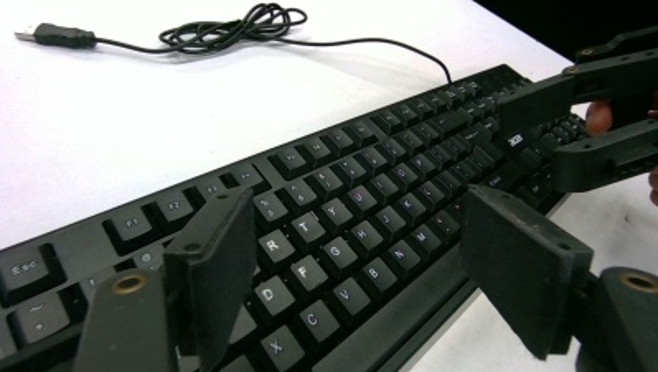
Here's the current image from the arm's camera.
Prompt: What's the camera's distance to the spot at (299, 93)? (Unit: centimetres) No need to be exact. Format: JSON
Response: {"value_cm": 28}

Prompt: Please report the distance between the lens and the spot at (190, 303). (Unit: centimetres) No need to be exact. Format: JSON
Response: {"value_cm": 7}

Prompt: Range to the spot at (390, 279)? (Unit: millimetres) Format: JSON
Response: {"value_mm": 170}

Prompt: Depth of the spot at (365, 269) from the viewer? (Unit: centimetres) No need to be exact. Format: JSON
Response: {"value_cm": 17}

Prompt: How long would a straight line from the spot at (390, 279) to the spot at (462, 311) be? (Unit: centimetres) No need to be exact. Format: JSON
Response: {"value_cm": 5}

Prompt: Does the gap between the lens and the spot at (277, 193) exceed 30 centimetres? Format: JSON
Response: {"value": false}

